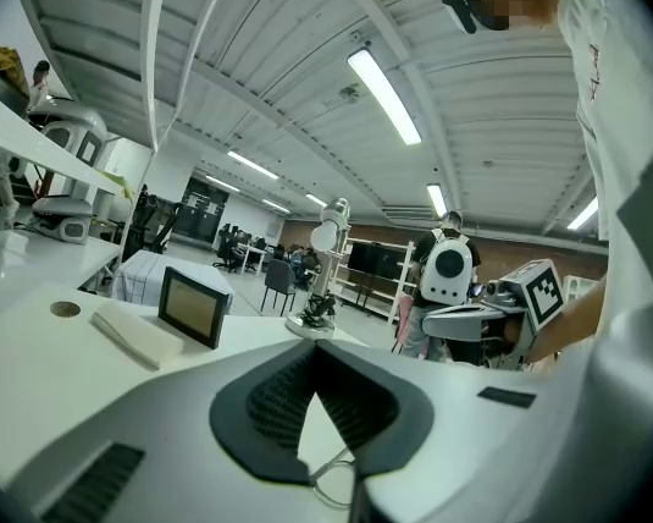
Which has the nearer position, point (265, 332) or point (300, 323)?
point (265, 332)

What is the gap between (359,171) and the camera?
334.6 cm

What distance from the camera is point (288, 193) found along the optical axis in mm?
4789

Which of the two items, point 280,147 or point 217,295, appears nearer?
point 217,295

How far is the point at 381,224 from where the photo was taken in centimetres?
484.8

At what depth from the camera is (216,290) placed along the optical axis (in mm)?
289

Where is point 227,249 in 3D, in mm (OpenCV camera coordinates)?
(-2371, -251, 4046)

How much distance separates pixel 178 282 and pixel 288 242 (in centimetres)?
456.8

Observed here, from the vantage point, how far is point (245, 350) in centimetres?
33.0

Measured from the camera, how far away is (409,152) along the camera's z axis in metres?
2.378

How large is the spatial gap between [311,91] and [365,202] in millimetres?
3149

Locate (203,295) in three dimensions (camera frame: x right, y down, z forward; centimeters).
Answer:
(-21.9, 6.4, 28.8)

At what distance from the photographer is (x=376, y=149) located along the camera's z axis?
8.364 feet

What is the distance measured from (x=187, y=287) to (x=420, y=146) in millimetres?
2968

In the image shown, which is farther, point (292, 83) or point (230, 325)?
point (292, 83)

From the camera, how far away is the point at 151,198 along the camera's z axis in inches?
71.76

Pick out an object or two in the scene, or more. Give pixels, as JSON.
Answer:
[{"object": "glasses", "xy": [332, 479]}]

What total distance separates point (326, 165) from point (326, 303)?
317.1 cm
